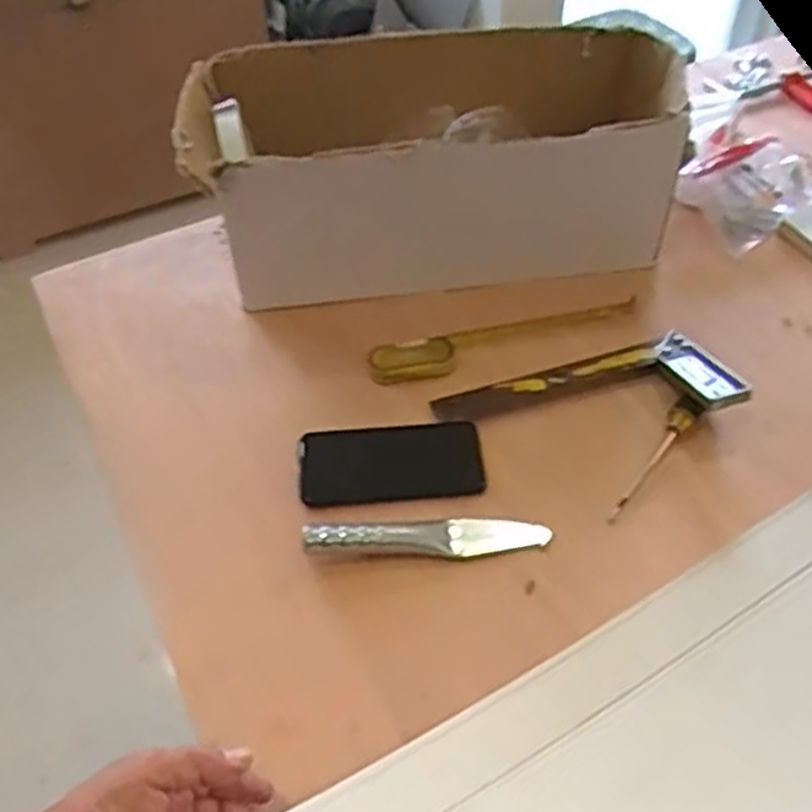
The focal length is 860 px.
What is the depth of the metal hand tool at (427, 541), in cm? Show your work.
Opposite edges: (301, 538), (553, 538)
Physical span across the view ~ 20.6 cm
Span in pixels = 553 - 301 = 252 px
Depth = focal length * physical span / span in pixels = 860 * 20.6 / 252 = 70.3 cm
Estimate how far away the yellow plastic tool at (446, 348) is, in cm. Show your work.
Opposite edges: (367, 355), (630, 307)
Physical span across the view ~ 26.3 cm
Span in pixels = sqrt((630 - 367)**2 + (355 - 307)**2) = 267 px
Depth = focal length * physical span / span in pixels = 860 * 26.3 / 267 = 84.7 cm
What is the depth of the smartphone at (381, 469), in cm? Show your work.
Opposite edges: (298, 472), (483, 457)
Physical span across the view ~ 16.5 cm
Span in pixels = sqrt((483 - 298)**2 + (472 - 457)**2) = 186 px
Depth = focal length * physical span / span in pixels = 860 * 16.5 / 186 = 76.3 cm
